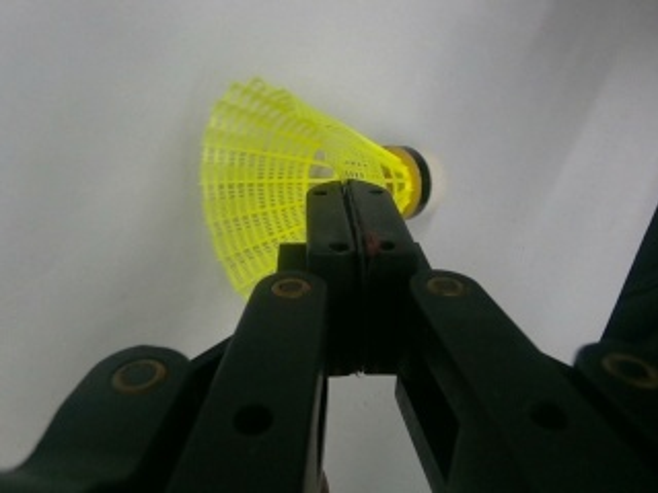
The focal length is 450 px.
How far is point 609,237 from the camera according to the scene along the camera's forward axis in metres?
0.21

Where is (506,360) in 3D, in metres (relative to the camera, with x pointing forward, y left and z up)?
(0.061, -0.024, -0.016)

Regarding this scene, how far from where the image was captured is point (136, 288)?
0.509ft

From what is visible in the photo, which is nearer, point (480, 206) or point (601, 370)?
point (601, 370)

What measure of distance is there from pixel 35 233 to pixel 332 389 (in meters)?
0.12

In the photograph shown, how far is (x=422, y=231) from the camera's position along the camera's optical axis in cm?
18.2

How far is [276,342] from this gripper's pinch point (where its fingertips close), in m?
0.05

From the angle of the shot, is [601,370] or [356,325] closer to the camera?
[601,370]

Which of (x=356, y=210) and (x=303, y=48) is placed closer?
(x=356, y=210)

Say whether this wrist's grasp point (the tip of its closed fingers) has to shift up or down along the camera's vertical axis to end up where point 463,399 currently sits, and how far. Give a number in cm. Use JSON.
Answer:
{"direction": "down", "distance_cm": 2.5}

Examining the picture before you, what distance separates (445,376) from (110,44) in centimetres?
14.8

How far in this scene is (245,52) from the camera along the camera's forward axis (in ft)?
0.52

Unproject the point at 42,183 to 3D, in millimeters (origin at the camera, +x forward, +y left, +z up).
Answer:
(144, 94, 21)

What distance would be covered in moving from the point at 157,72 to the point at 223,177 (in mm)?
41

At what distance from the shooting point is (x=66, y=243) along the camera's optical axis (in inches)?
5.81

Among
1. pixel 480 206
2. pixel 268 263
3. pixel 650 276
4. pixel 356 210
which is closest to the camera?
pixel 356 210

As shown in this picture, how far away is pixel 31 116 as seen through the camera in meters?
0.14

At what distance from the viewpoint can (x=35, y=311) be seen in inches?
5.79

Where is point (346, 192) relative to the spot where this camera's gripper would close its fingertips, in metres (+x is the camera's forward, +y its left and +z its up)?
(0.019, -0.002, 0.011)

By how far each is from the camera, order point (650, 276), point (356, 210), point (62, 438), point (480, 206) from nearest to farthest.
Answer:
point (62, 438)
point (356, 210)
point (480, 206)
point (650, 276)

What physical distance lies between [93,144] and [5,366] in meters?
0.08

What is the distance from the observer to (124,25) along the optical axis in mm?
146

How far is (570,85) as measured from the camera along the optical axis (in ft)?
0.64

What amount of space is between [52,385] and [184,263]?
6.0cm

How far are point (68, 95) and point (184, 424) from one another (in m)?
0.13

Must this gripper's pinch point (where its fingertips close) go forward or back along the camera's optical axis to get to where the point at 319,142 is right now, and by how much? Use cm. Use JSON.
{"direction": "forward", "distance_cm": 3.7}

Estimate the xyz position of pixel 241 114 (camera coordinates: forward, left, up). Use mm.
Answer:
(155, 30, 46)
